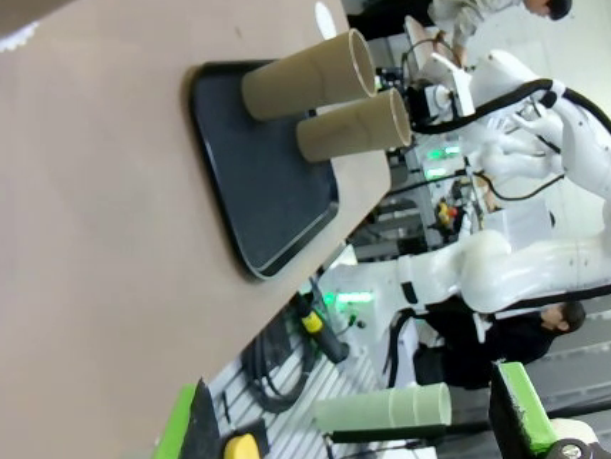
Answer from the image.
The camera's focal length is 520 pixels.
does point (292,451) sit further than 36 centimeters away from the lens
Return JSON.
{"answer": true}
How far apart, point to point, are point (2,368) and point (580,64), in centimetres? Return JSON.
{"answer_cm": 538.6}
Of point (235,200) and point (580,64), which sits deeper in the scene? Return JSON.
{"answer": "point (580,64)"}
Estimate the distance between the camera and point (2,368). [centimetres] Return JSON.
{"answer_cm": 29.4}
If I'm looking through this camera, how far away is point (70,49), in centimetres? Return JSON.
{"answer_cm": 39.3}
